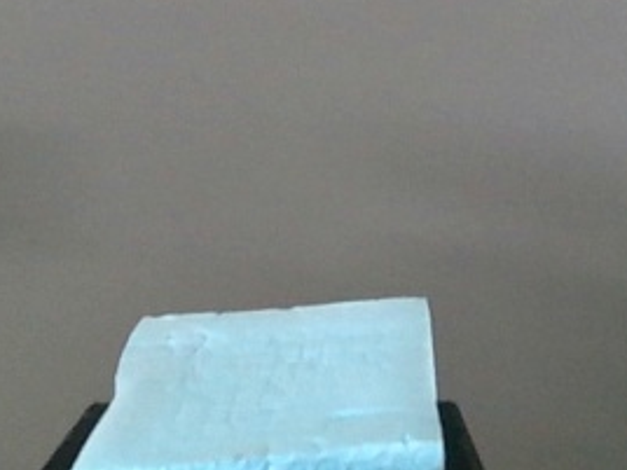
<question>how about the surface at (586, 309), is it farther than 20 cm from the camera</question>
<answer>Yes</answer>
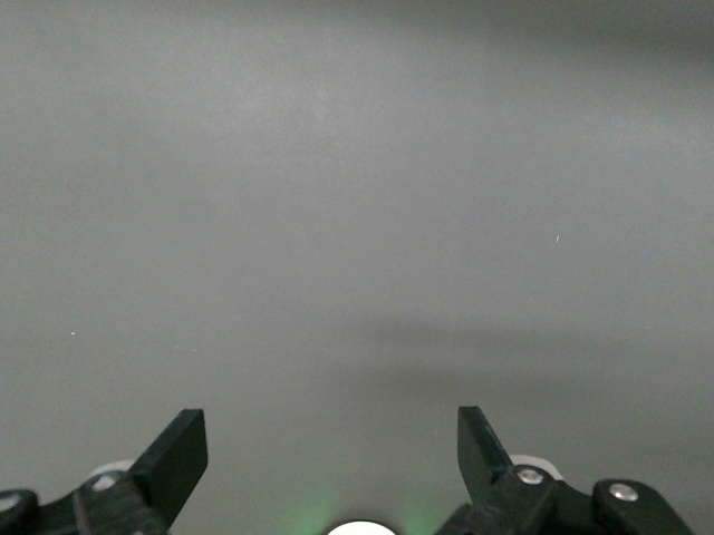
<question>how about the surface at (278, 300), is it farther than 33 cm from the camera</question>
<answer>Yes</answer>
